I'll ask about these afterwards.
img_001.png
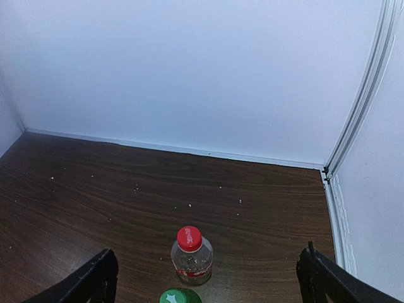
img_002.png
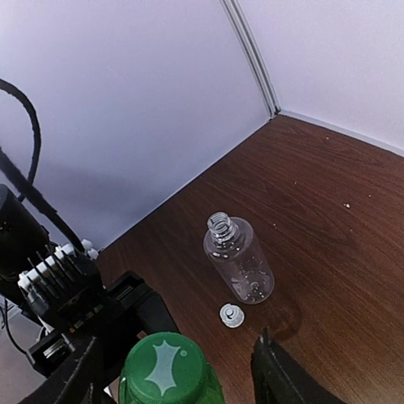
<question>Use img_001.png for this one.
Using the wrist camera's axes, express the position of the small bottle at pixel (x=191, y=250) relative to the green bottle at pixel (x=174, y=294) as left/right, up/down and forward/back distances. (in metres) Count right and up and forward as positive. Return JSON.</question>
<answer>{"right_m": 0.015, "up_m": 0.029, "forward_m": 0.055}</answer>
